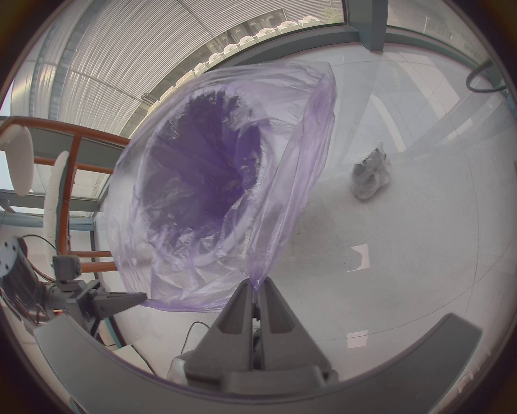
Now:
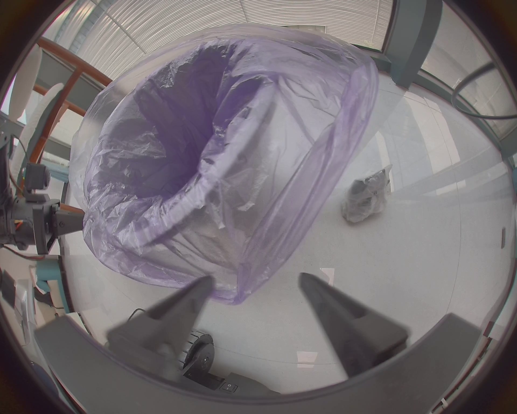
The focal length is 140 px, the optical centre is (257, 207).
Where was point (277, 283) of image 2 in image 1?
[312, 269]
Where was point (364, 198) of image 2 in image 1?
[367, 177]
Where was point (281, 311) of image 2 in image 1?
[321, 293]
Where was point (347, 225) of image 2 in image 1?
[361, 203]
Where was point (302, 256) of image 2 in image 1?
[328, 240]
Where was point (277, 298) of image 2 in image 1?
[315, 282]
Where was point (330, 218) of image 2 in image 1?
[344, 201]
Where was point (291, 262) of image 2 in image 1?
[320, 248]
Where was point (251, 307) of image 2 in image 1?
[294, 295]
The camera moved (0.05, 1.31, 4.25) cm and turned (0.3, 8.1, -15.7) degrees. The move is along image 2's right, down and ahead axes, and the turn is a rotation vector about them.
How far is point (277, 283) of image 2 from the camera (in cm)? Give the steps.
Same point in image 1: (312, 269)
Lens distortion: too large to triangulate
Estimated depth ≈ 26.5 cm
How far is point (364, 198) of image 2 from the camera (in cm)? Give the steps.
Same point in image 1: (367, 177)
Lens distortion: too large to triangulate
Estimated depth ≈ 19.3 cm
